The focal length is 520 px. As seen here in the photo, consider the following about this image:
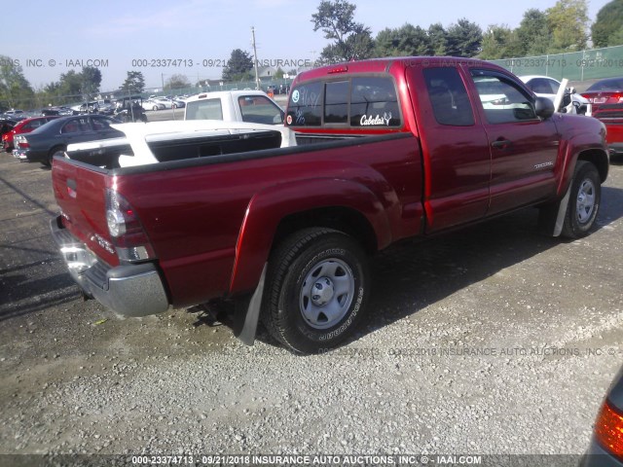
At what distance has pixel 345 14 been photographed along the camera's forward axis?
49688mm

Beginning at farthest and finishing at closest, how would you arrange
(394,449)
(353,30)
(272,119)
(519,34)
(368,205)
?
(519,34) → (353,30) → (272,119) → (368,205) → (394,449)

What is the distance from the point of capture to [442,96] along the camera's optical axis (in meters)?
4.29

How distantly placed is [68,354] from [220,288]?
148 centimetres

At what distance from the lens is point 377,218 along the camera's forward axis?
375 cm

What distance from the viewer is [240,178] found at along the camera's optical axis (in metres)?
3.10

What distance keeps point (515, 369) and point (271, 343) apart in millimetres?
1707

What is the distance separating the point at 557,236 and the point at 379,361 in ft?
11.3

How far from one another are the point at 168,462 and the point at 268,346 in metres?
1.29

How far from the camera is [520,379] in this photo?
10.7 feet

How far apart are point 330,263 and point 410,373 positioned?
0.90 meters

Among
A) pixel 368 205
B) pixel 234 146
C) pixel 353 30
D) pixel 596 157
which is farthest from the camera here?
pixel 353 30

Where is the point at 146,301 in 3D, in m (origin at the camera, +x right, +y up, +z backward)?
(-0.93, -0.38, -2.94)

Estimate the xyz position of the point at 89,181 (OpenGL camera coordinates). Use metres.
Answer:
(-1.34, 0.31, -3.14)

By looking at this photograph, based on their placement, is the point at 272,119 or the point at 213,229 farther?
the point at 272,119

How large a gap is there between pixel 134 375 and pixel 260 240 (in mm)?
1305

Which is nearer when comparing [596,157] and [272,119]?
[596,157]

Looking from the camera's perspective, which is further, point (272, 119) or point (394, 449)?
point (272, 119)

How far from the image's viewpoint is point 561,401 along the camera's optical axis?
3.02 metres

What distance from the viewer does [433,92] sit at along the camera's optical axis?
13.9ft

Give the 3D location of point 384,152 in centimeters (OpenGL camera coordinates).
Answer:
(53, 59, -376)

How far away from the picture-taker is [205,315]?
4.32 m

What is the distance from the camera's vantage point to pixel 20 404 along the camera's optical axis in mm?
3238
